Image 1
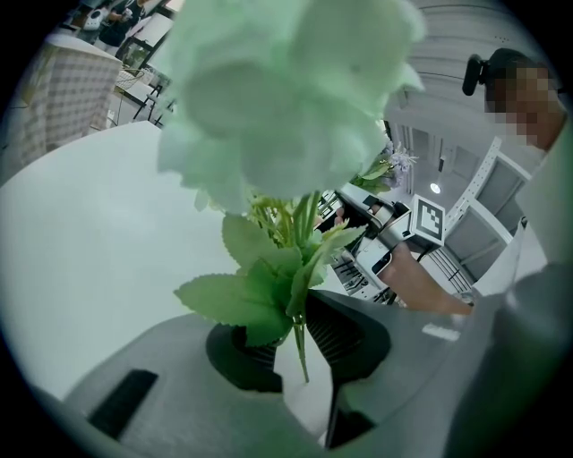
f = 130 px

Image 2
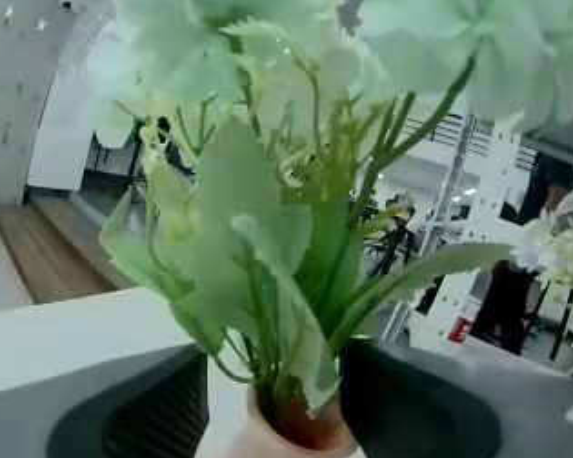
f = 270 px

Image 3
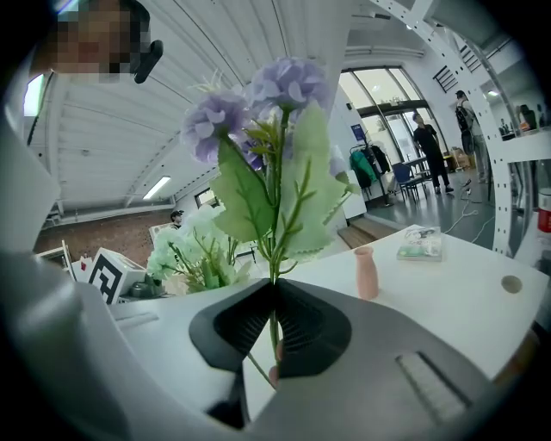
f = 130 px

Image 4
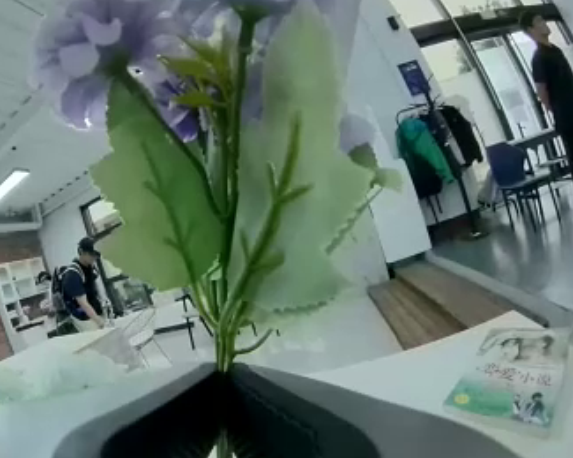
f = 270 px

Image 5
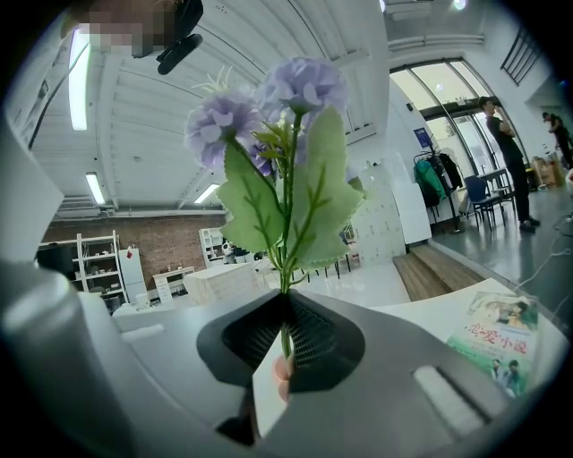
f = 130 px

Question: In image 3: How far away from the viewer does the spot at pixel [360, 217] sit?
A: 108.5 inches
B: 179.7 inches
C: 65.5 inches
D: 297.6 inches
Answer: A

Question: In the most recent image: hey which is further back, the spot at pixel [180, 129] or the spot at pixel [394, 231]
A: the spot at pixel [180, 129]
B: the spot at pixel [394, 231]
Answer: B

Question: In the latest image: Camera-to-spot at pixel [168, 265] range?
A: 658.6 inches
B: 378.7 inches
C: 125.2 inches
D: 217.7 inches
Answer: C

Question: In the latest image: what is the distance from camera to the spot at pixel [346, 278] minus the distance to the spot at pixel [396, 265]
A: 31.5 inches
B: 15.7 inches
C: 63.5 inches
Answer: B

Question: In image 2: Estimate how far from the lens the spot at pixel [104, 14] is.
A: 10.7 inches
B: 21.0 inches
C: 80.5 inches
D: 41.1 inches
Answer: C

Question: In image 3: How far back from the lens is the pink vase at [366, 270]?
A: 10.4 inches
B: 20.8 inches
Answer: A

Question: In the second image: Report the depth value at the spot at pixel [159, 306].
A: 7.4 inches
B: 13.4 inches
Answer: B

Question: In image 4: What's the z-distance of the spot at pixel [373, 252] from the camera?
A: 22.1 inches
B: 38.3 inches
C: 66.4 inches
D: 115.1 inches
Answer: D

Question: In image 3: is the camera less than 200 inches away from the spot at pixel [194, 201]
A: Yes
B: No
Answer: A

